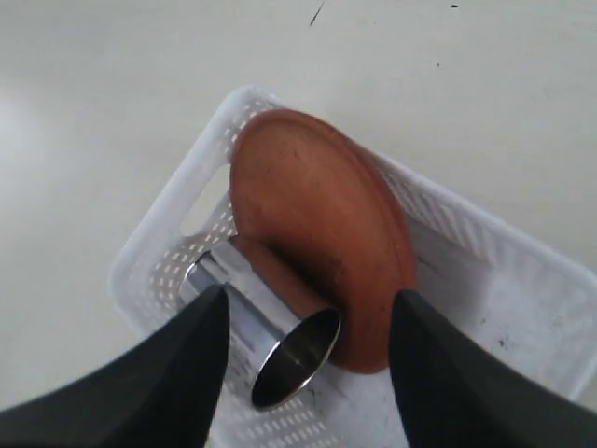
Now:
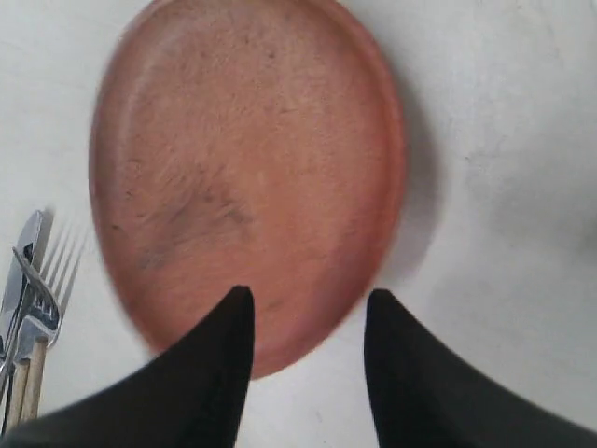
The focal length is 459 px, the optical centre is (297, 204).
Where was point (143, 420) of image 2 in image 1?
on the gripper
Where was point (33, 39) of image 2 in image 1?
[123, 253]
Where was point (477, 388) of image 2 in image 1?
on the gripper
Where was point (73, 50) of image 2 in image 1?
[148, 258]
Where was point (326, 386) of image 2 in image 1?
out of view
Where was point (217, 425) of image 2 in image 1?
on the gripper
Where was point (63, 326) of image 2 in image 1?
out of view
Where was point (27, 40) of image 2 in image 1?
[119, 254]
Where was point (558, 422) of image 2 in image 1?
on the gripper
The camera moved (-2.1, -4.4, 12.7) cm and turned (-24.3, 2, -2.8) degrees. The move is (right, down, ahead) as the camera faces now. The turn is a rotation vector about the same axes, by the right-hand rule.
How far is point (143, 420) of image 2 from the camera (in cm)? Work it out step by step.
In image 1: it moves with the camera, so can't triangulate
Estimated depth ≈ 5.9 cm
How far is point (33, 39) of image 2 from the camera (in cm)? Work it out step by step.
In image 1: (123, 253)
Lens distortion: small
Without the rotation = (123, 253) rotated by (24.3, -2, 2.8) degrees = (97, 42)
Shift in x = 97 − 33 = 64 px
Pixels from centre = 97 − 297 = -200 px
Depth = (focal length × move right − pixels from centre × move ahead) ÷ shift = (459 × (-2.1) − (-200) × 12.7) ÷ 64 = (-963.9 − (-2540)) ÷ 64 = 1576.1 ÷ 64 = 24.6 cm
